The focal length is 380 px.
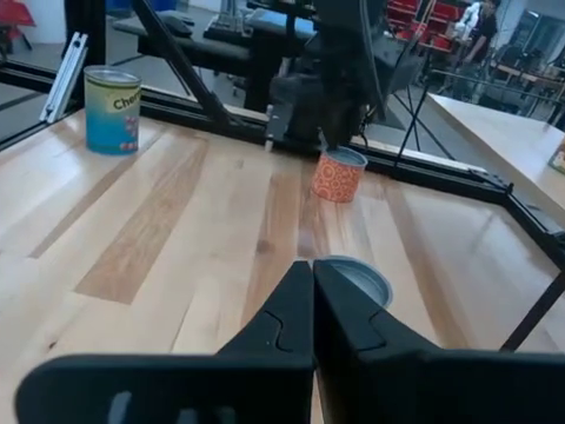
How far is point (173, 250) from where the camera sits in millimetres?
363

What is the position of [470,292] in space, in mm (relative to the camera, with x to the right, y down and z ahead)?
(203, 88, 420)

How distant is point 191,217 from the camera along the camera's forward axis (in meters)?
0.417

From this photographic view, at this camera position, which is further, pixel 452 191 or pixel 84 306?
pixel 452 191

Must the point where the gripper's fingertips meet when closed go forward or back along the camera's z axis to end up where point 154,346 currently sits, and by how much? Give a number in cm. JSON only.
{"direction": "forward", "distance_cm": 16.0}

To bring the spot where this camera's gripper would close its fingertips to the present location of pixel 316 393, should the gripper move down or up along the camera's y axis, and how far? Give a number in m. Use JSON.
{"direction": "down", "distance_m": 0.107}

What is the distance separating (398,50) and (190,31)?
79.6 centimetres

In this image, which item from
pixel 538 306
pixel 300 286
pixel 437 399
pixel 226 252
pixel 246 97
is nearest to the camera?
pixel 437 399

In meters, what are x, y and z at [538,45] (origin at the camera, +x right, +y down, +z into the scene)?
(2.355, -1.535, 3.576)

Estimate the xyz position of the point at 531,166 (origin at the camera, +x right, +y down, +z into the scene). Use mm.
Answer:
(227, -41, 354)

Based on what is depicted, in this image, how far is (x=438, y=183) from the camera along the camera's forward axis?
0.656 meters

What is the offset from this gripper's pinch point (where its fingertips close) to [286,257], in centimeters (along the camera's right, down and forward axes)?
(-0.4, 2.8, 28.7)

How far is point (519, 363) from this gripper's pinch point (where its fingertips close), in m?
0.075

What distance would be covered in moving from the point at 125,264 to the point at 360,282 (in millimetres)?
203

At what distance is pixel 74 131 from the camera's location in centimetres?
53.4

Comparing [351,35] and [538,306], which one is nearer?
[538,306]

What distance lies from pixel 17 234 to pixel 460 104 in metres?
0.579

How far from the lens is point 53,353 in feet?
0.807

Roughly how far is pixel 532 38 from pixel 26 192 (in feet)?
14.391

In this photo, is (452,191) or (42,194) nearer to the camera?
(42,194)

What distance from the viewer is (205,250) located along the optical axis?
14.77 inches

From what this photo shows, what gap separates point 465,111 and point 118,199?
45.3 centimetres

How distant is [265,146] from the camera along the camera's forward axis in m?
0.633

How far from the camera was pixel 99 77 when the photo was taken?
1.484 feet

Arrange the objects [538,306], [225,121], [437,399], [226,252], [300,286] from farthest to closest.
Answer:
1. [225,121]
2. [226,252]
3. [538,306]
4. [300,286]
5. [437,399]

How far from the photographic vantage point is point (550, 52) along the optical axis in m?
3.572

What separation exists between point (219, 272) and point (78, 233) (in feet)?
0.451
